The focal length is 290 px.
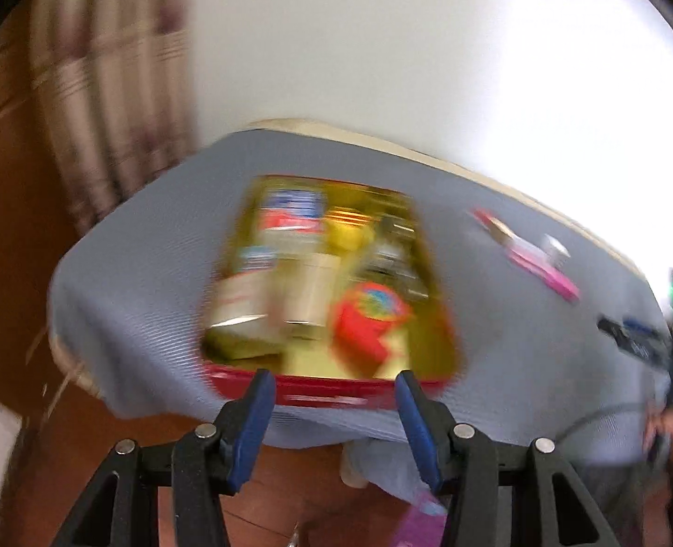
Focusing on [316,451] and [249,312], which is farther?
[316,451]

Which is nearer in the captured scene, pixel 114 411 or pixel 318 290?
pixel 318 290

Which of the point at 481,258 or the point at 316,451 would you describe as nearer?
the point at 481,258

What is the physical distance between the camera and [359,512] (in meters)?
0.536

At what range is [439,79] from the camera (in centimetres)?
51.0

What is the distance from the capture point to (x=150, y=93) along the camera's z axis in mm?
530

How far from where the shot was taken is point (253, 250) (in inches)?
10.59

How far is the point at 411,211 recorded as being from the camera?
0.323 m

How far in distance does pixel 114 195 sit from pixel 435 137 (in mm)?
830

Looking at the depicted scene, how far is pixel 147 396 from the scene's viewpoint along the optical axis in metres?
0.375

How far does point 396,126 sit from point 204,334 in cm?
63.8

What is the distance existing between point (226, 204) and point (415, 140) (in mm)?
485

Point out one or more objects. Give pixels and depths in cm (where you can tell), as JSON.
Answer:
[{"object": "red-rimmed gold tray", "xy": [330, 389], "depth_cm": 16.9}, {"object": "red block", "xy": [360, 335], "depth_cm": 22.6}, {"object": "curtain", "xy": [106, 116]}]

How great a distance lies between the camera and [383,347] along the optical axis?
0.733 feet

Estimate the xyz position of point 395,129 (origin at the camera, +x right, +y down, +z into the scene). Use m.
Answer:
(0.143, -0.352, 0.622)

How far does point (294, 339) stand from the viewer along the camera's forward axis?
24.0 cm

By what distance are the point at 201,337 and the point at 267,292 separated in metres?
0.054

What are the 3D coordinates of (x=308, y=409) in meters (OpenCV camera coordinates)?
(-0.021, 0.105, 0.203)
